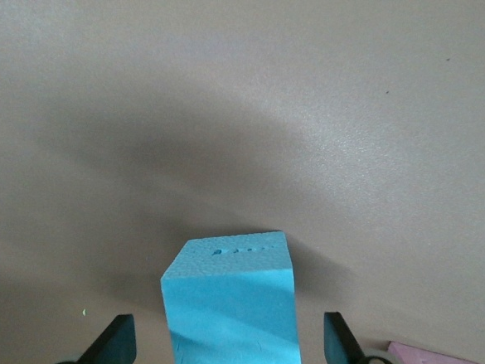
If a crop mistakenly cut the pink block at [418, 361] out of the photo, which half was kept, left or right? left
Seen from the wrist camera, if the gripper carried a box over to the pink block at [418, 361], which way would the gripper move, left or right? right
